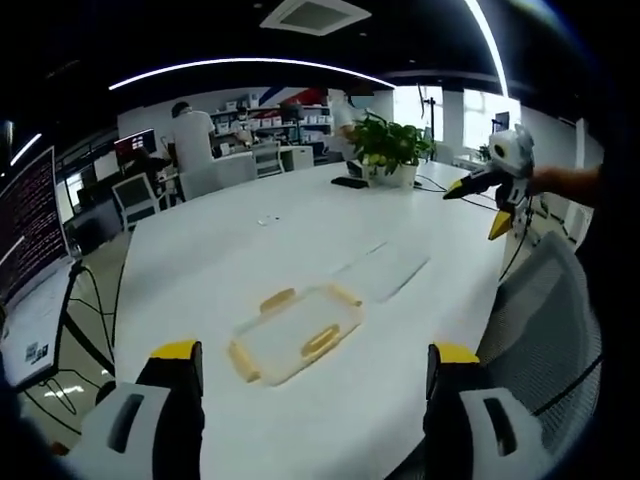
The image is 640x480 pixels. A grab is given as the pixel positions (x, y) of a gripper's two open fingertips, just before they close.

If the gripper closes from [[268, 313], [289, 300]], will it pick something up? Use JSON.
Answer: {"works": false, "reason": "too_narrow"}

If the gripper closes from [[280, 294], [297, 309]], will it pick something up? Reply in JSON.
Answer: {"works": true}

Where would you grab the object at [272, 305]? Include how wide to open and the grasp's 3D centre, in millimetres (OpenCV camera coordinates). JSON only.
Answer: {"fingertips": [[258, 317], [298, 296]], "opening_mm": 73, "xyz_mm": [-57, 91, 315]}

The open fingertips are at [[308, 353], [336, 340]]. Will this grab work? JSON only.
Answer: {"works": false, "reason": "too_narrow"}

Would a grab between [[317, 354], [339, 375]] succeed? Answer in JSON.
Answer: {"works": false, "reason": "finger_hits_object"}

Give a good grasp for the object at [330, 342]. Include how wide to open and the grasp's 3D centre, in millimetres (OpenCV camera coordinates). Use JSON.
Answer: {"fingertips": [[295, 363], [345, 330]], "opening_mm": 82, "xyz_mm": [7, 128, 251]}

